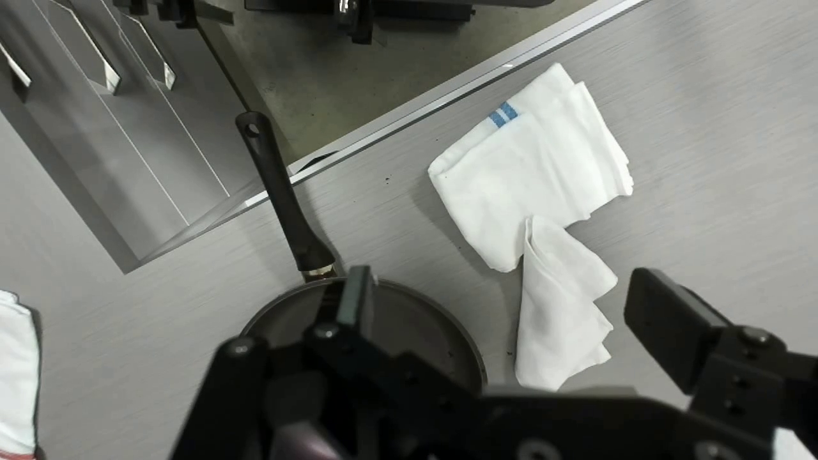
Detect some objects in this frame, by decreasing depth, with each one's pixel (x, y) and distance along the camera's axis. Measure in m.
- black frying pan: [405, 319]; 0.598 m
- white folded towel: [562, 332]; 0.554 m
- white cloth napkin: [549, 151]; 0.515 m

